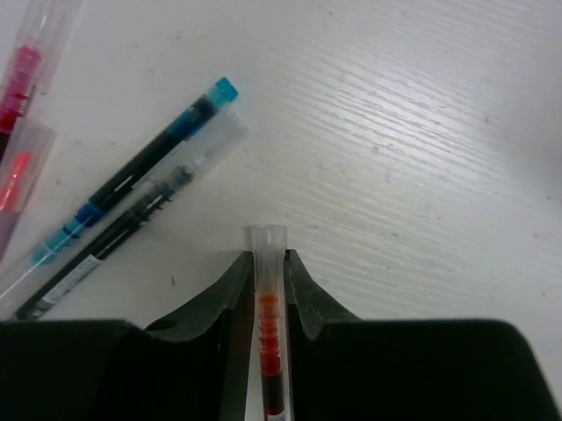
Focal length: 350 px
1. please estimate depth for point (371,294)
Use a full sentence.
The estimated depth of point (371,294) from the camera is 6.3 inches.
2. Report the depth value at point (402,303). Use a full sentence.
The distance from the camera to point (402,303) comes out to 6.3 inches.
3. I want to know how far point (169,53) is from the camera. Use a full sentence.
The estimated depth of point (169,53) from the camera is 5.8 inches.
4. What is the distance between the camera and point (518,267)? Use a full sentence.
The range from the camera to point (518,267) is 6.3 inches.
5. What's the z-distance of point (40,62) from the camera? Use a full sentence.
The z-distance from the camera to point (40,62) is 5.7 inches.
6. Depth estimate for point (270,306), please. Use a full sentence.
Point (270,306) sits 5.8 inches from the camera.
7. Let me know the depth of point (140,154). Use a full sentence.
Along the camera's viewing axis, point (140,154) is 5.8 inches out.
